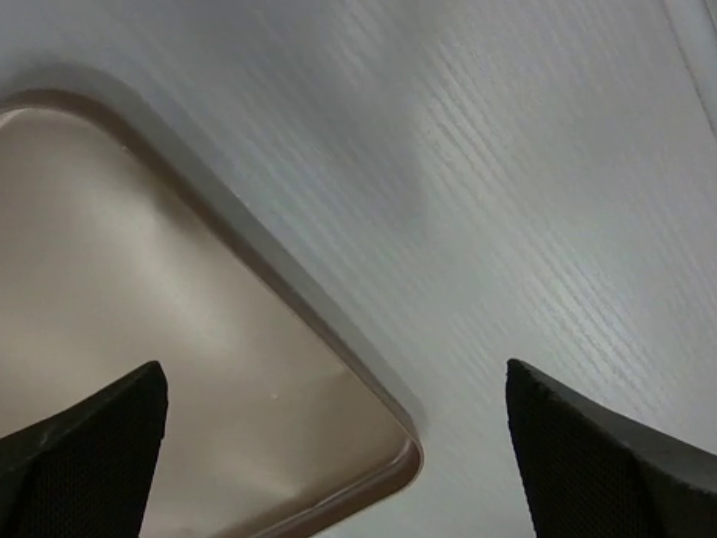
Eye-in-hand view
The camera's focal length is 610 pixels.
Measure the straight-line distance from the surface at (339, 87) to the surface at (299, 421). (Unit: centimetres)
My estimate is 11.9 cm.
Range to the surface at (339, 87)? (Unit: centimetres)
Around 15.5 cm.
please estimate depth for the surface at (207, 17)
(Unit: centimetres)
Close to 14.2 cm.
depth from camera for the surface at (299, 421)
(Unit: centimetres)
It's 21.5 cm away.
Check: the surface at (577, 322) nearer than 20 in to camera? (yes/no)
yes
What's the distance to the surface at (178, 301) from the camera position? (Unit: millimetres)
The camera is 182 mm from the surface at (178, 301).
